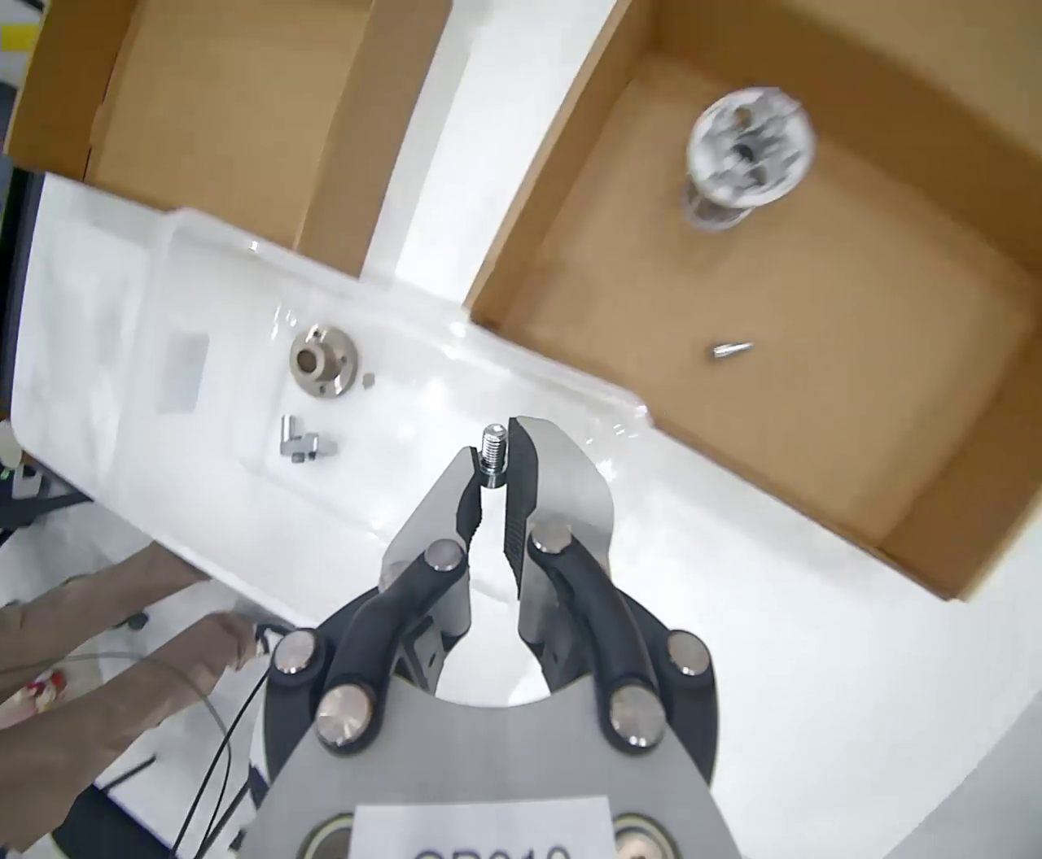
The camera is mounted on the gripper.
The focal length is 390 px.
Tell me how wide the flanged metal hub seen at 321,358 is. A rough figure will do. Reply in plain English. About 0.05 m, judging by the image.
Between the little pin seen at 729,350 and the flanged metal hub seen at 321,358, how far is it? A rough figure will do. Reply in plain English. roughly 0.29 m
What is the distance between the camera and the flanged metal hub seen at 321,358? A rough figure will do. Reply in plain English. Somewhere near 0.29 m.
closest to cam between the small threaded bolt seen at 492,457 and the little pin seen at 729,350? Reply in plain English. The small threaded bolt, by the look of it.
